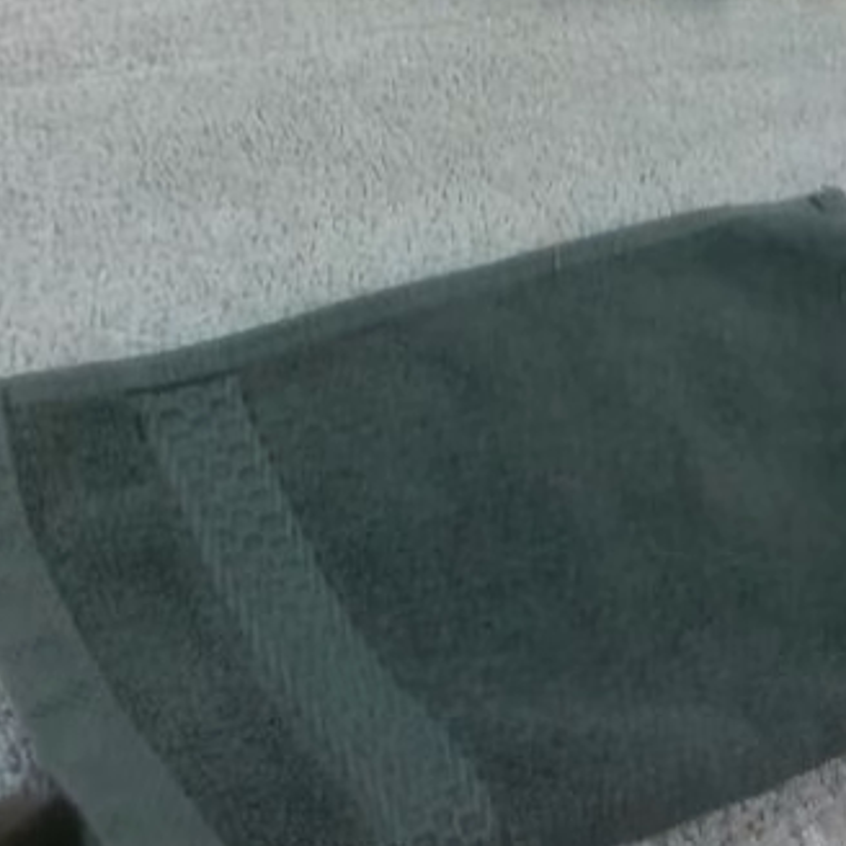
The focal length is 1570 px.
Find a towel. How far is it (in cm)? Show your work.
Location: (519, 584)
Endpoints: (436, 280), (666, 827)
Span in pixels = sqrt((666 - 436)^2 + (827 - 280)^2) = 593 px
Actual span: about 14.6 cm
Distance = focal length * actual span / span in pixels = 1570 * 14.6 / 593 = 38.7 cm
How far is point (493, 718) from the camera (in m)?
0.349
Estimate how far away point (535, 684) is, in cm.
35.8
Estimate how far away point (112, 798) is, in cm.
30.4
